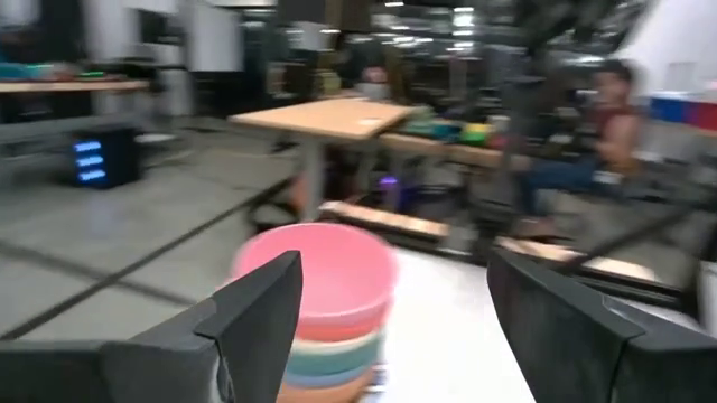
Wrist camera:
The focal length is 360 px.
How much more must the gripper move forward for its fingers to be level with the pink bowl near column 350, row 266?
23.2 cm
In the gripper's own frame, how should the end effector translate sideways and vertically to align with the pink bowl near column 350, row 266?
left: 2.3 cm; down: 13.1 cm
